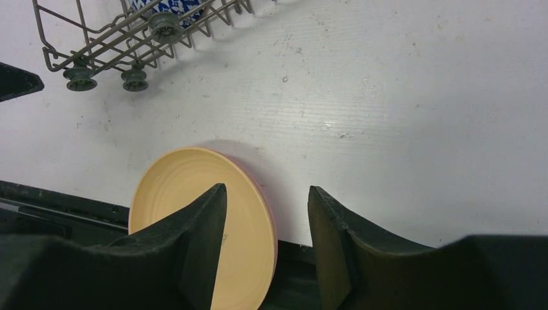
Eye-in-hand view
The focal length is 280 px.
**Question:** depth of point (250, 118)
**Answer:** Roughly 32.3 cm.

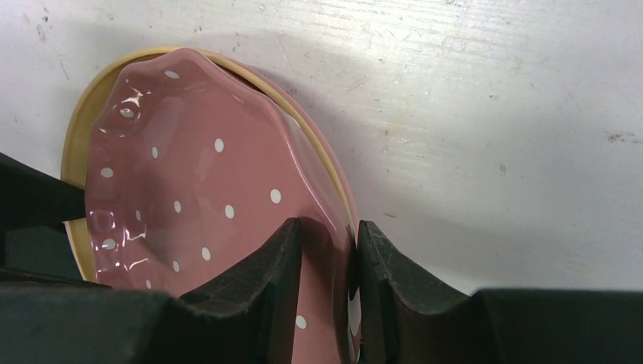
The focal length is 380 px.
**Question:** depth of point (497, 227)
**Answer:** Roughly 17.3 cm.

